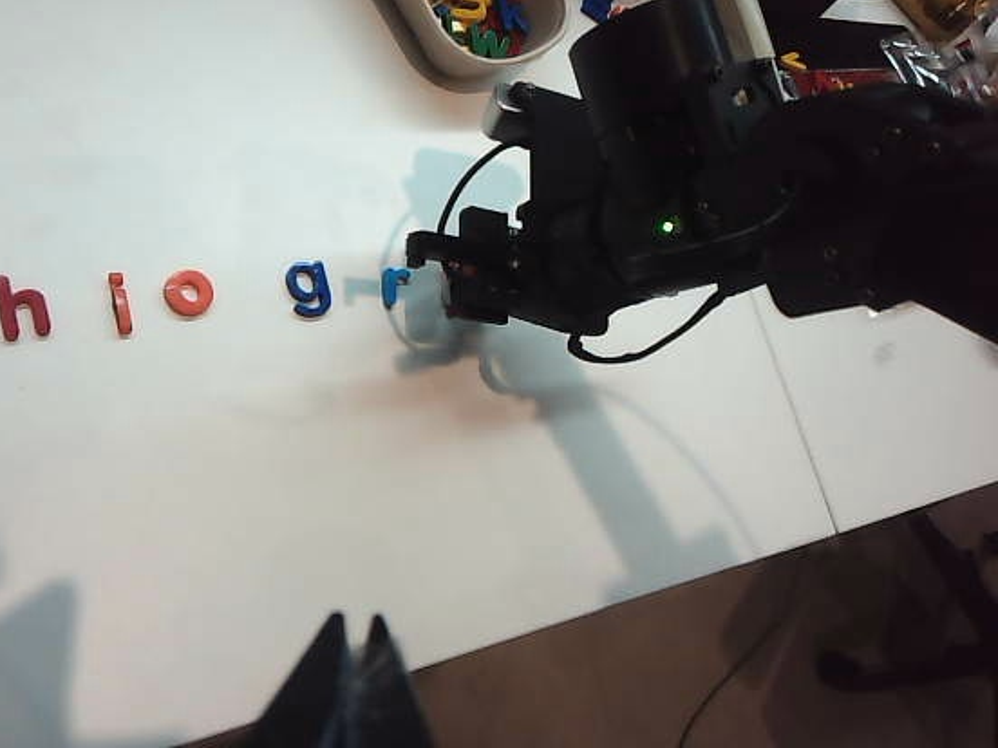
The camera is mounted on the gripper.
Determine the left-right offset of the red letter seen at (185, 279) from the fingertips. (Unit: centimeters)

Left by 12.6 cm

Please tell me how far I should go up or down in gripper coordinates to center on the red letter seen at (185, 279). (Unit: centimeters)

Down by 11.3 cm

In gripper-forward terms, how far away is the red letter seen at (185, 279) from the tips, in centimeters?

Approx. 32.3 cm

